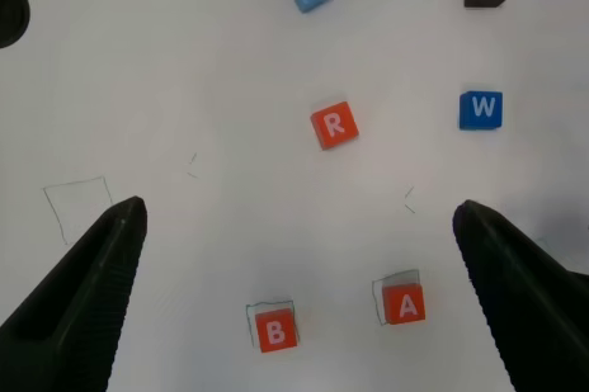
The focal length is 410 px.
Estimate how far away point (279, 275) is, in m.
0.34
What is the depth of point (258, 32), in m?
0.34
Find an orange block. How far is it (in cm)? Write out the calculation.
Position in the image: (277, 321)
Edge pixels: (273, 311), (280, 349)
Apparent size = sqrt((280 - 273)^2 + (349 - 311)^2) = 39 px
Actual size ≈ 3.2 cm
Depth = focal length * actual size / apparent size = 410 * 3.2 / 39 = 33.6 cm
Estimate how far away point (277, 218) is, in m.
0.34
